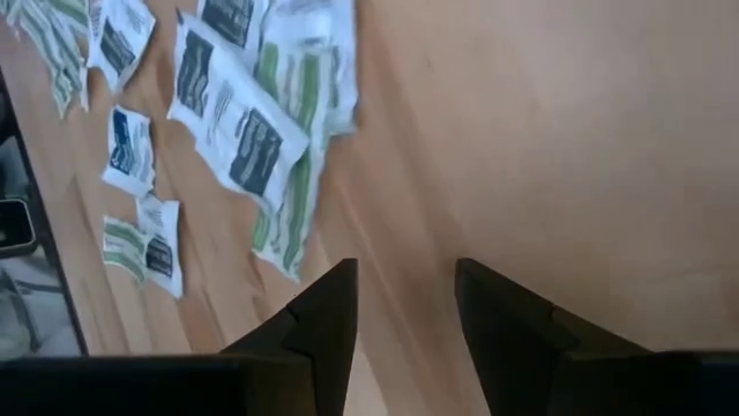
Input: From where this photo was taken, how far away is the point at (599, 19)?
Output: ~8.1 cm
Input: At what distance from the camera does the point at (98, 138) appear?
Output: ~24.3 cm
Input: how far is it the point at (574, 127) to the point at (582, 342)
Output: ~5.0 cm
